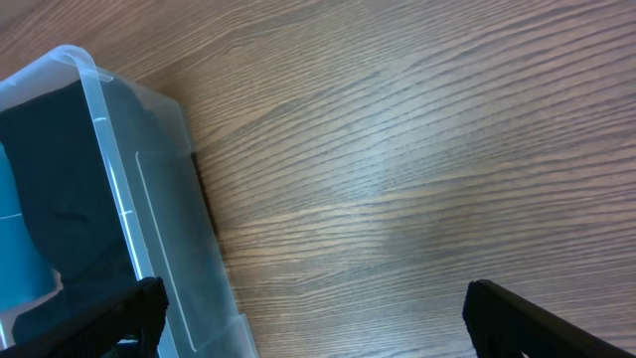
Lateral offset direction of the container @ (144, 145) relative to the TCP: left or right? Left
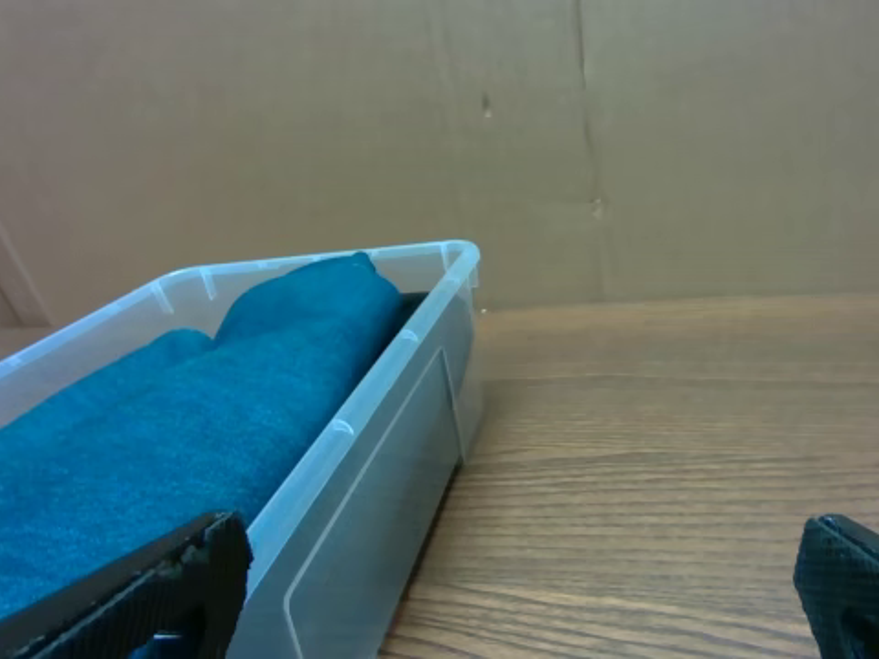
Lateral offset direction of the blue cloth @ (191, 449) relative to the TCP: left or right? Left
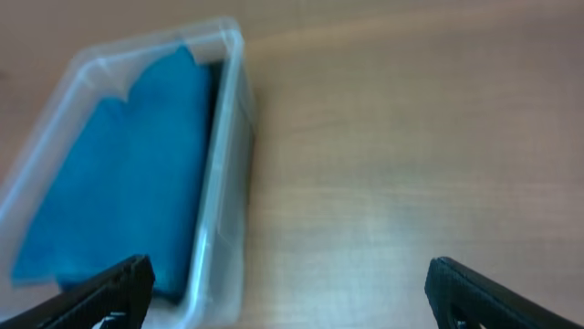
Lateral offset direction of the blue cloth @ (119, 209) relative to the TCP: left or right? Left
